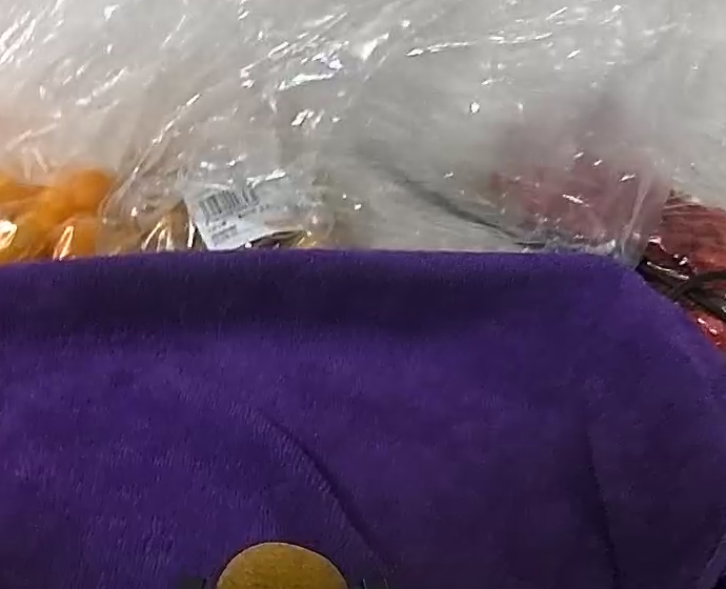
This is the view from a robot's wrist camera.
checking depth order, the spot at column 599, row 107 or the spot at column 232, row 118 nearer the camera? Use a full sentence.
The nearer to the camera, of the spot at column 599, row 107 and the spot at column 232, row 118, is the spot at column 599, row 107.
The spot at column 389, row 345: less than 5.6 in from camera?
no
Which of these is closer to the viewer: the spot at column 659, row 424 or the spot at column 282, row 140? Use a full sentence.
Of the spot at column 659, row 424 and the spot at column 282, row 140, the shallower in depth is the spot at column 659, row 424.
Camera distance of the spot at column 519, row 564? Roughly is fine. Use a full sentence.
Looking through the camera, the spot at column 519, row 564 is about 6 in away.
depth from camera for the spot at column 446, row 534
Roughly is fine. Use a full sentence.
The estimated depth of the spot at column 446, row 534 from the camera is 6 in.
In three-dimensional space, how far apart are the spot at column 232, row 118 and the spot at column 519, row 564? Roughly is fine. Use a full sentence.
As the crow flies, the spot at column 232, row 118 to the spot at column 519, row 564 is 8 in.
